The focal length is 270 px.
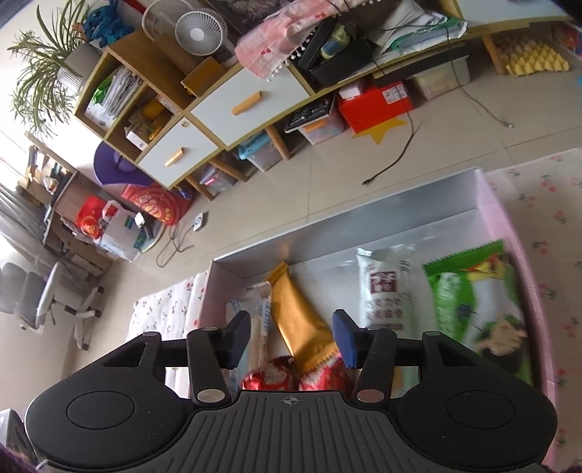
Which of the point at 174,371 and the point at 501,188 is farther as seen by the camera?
the point at 174,371

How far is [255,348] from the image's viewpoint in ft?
0.693

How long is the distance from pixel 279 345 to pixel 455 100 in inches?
34.11

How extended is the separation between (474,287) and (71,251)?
2.648 metres

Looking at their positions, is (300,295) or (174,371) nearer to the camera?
(300,295)

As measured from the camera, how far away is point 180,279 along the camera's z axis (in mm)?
1087

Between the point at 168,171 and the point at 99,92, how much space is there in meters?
0.467

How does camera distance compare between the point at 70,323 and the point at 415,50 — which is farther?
the point at 70,323

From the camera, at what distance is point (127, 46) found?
598 mm

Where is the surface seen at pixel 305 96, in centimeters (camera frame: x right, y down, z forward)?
(4.0, -47.7, 74.1)

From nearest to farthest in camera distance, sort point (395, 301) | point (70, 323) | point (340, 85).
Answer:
point (395, 301), point (340, 85), point (70, 323)

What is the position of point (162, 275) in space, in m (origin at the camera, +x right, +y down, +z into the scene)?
(-0.631, 0.120, 1.220)

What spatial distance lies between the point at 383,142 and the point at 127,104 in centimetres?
89.7

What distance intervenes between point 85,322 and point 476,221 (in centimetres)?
246.9

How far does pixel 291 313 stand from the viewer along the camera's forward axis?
216 millimetres

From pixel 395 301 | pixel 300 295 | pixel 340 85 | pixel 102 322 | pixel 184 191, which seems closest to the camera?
pixel 395 301

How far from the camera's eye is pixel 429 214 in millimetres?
188

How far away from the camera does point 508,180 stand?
0.550 ft

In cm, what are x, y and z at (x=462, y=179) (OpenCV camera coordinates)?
(11.8, -4.9, 15.6)

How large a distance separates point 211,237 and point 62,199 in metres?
1.282

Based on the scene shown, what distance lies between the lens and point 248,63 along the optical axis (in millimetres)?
646

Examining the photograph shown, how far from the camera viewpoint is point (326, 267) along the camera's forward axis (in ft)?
0.777

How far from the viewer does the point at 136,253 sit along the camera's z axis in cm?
160.3
